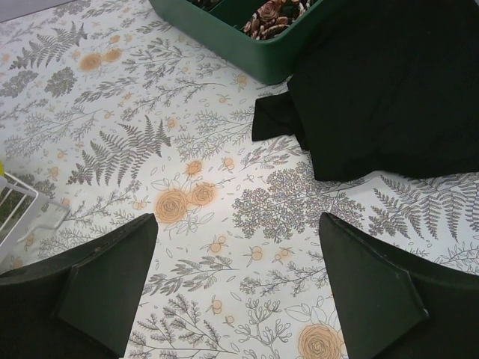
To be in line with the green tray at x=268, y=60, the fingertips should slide 34 millimetres right.
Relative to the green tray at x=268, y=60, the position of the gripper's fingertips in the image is lower.
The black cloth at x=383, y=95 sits 253 millimetres from the gripper's fingertips.
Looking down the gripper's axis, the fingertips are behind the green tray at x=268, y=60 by 258 millimetres.
